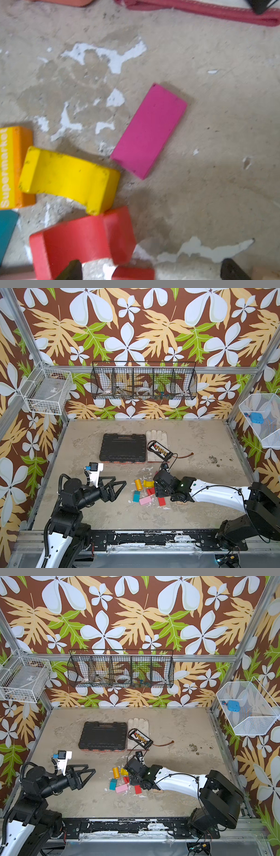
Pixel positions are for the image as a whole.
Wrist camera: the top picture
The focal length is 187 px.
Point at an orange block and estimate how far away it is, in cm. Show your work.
Position in the image: (7, 169)
Edges: (8, 127), (12, 208)
Size in pixels = √((12 − 8)² + (208 − 127)²) = 81 px
Actual size ≈ 5.8 cm
Depth = focal length × actual size ÷ size in pixels = 187 × 5.8 ÷ 81 = 13.4 cm
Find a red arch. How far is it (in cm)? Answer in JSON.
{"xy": [83, 243], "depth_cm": 13.1}
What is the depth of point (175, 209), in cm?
14.1
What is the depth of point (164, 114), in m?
0.131
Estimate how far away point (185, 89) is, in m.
0.146
